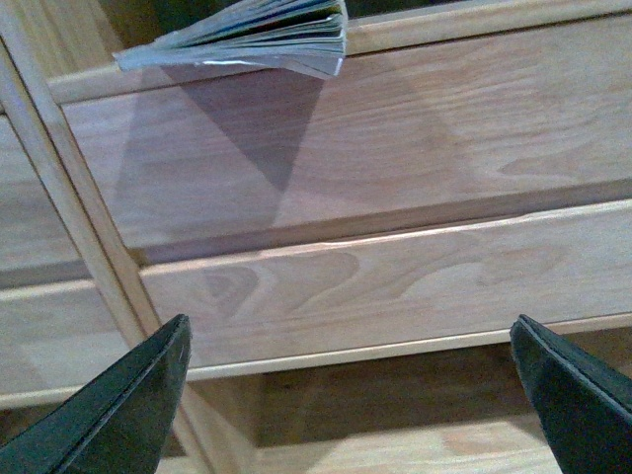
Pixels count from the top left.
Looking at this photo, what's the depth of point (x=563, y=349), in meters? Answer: About 0.084 m
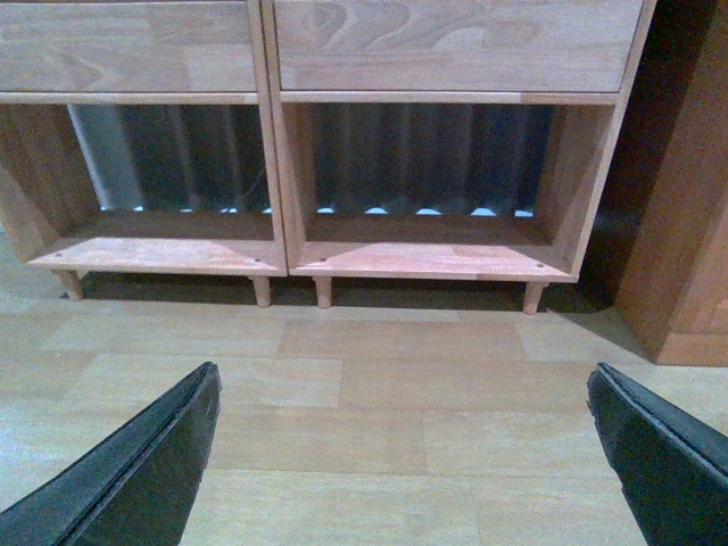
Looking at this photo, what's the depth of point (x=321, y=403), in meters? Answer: About 0.806 m
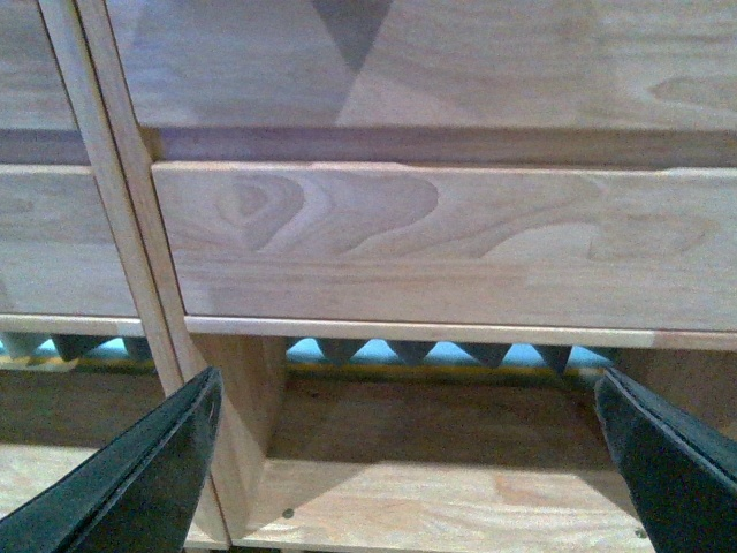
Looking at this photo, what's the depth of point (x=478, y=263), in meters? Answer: About 0.350 m
